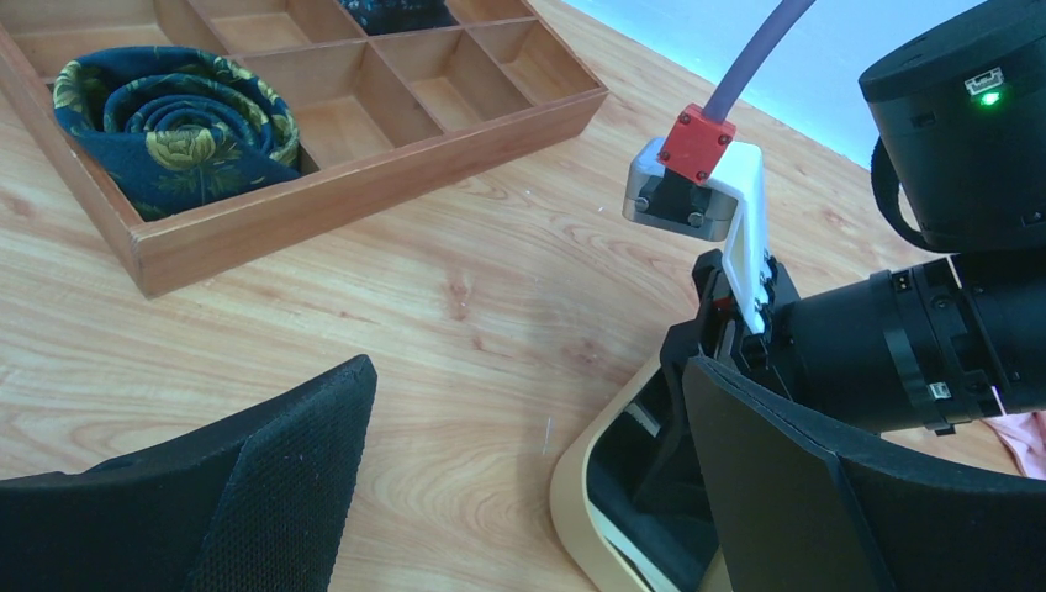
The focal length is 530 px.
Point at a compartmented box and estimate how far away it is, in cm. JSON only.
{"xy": [463, 77], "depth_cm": 40.3}
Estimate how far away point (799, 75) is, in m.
0.654
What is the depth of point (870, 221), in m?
0.652
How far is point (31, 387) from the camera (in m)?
0.209
